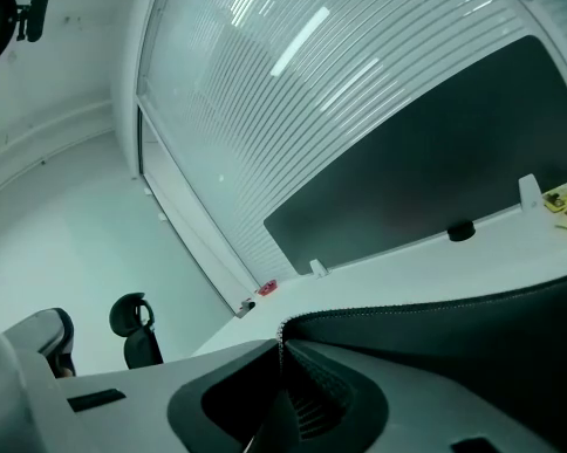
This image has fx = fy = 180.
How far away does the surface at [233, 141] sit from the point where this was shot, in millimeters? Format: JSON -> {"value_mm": 577}
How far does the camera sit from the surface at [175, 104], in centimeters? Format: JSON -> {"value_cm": 70.8}
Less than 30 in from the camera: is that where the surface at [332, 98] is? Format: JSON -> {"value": true}
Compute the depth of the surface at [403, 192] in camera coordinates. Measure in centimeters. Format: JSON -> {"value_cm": 30.1}
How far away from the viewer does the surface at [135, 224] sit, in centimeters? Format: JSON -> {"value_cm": 136.4}
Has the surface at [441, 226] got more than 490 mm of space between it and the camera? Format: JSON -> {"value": false}
